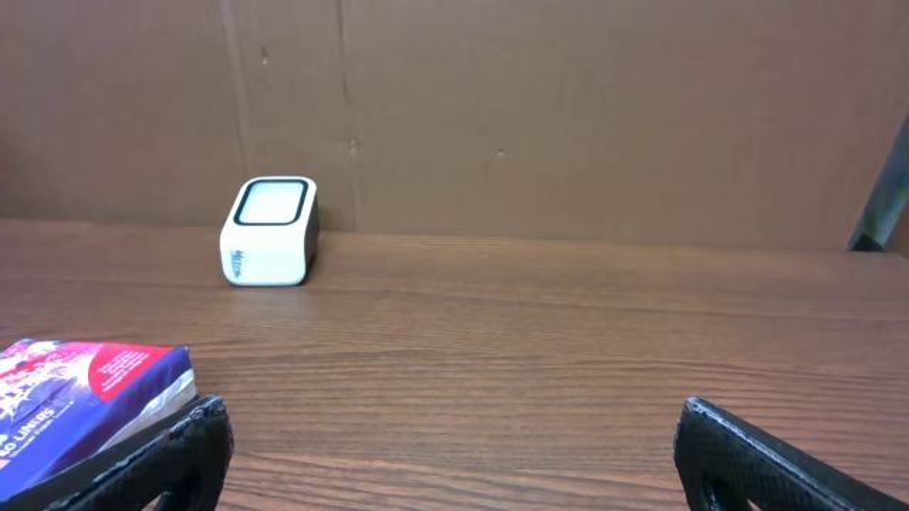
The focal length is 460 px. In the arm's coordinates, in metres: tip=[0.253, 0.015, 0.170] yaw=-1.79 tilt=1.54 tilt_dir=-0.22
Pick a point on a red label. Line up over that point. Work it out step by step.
Red label: at (121, 361)
Where the gripper would land: below the picture
Offset right in the picture: about -0.215 m
Offset up in the picture: about 0.166 m
Picture right, in the arm's axes = (cos(yaw), sin(yaw)) = (cos(-1.79), sin(-1.79)) = (-0.217, -0.976)
Picture up, in the arm's axes = (-sin(yaw), cos(yaw)) = (0.976, -0.217)
Move = offset right * picture right + offset up * picture up = -0.215 * (-0.217, -0.976) + 0.166 * (0.976, -0.217) = (0.209, 0.174) m
Goal = tip + move = (0.253, 0.015) + (0.209, 0.174) = (0.462, 0.189) m
Length of the move = sqrt(0.209^2 + 0.174^2) = 0.272 m
Lined up before the move (within 0.02 m)? 0.272 >= 0.02, so no
